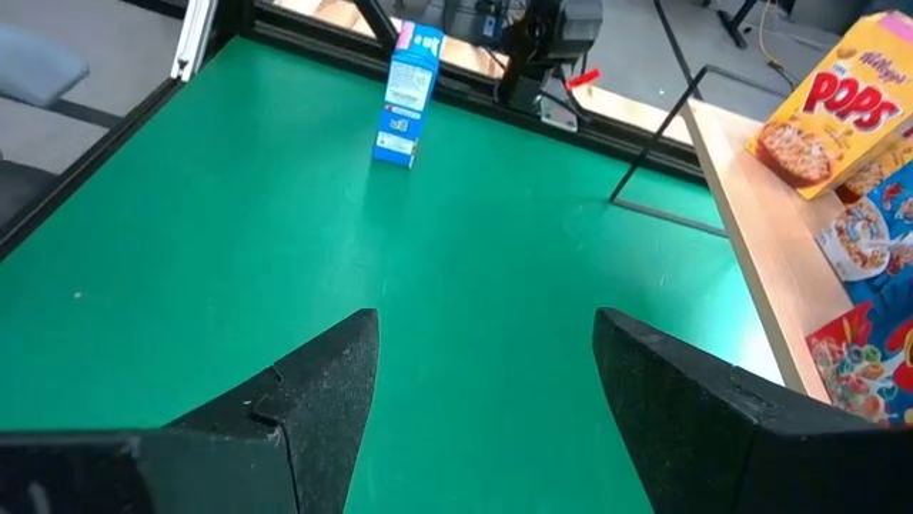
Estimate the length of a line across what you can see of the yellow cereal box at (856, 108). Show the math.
Real size ≈ 8.5 cm
Edges: (813, 69), (893, 142)
Apparent size = √((893 - 813)² + (142 - 69)²) = 108 px
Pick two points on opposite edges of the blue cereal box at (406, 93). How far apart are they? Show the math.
Real size ≈ 3.9 cm
Edges: (386, 89), (428, 98)
Apparent size = √((428 - 386)² + (98 - 89)²) = 43 px
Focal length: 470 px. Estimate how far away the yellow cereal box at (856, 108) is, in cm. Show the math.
Distance = focal length × real size / apparent size = 470 × 8.5 / 108 = 37.0 cm
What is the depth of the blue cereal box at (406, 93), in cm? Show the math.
Distance = focal length × real size / apparent size = 470 × 3.9 / 43 = 42.6 cm
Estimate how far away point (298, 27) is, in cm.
58.7
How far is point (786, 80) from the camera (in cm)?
336.8
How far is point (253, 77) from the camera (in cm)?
52.6
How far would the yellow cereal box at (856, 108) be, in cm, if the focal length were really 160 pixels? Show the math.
Distance = focal length × real size / apparent size = 160 × 8.5 / 108 = 12.6 cm
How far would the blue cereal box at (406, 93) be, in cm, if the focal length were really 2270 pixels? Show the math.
Distance = focal length × real size / apparent size = 2270 × 3.9 / 43 = 205.9 cm
